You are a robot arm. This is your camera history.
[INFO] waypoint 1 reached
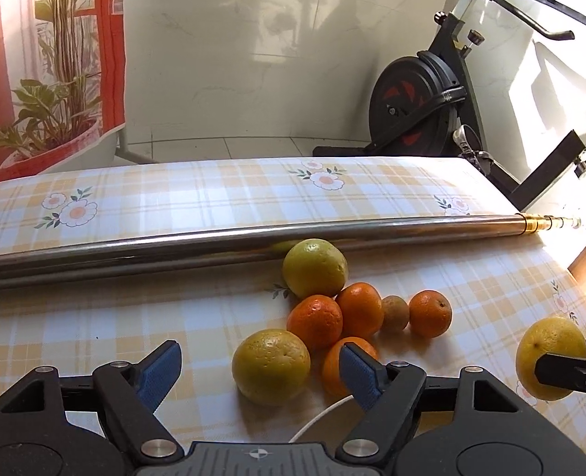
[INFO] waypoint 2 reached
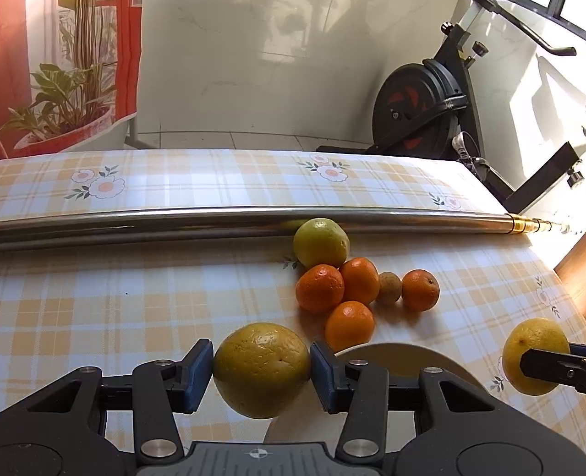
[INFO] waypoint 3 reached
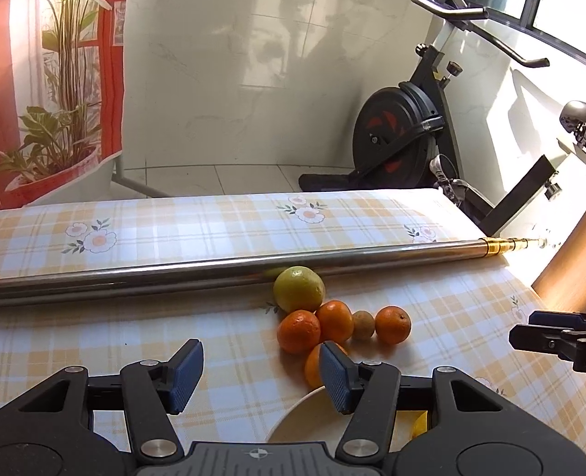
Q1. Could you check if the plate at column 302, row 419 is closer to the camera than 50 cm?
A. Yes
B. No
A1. A.

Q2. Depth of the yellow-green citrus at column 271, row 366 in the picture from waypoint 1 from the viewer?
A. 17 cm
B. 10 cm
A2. A.

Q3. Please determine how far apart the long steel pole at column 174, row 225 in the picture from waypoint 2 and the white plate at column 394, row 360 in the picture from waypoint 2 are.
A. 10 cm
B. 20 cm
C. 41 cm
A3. B.

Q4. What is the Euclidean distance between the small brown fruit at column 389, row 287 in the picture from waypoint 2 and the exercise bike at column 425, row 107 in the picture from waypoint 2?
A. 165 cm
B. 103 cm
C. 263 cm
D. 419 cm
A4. B.

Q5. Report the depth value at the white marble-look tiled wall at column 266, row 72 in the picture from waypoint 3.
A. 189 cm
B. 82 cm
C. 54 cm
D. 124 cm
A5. D.

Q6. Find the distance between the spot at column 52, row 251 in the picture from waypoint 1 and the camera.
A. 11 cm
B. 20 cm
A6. B.

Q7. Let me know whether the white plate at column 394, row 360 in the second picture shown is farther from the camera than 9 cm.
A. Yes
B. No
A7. A.

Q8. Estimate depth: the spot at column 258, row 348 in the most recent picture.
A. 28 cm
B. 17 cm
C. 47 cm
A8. A.

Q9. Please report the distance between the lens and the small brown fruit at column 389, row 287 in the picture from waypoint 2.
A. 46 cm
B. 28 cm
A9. B.

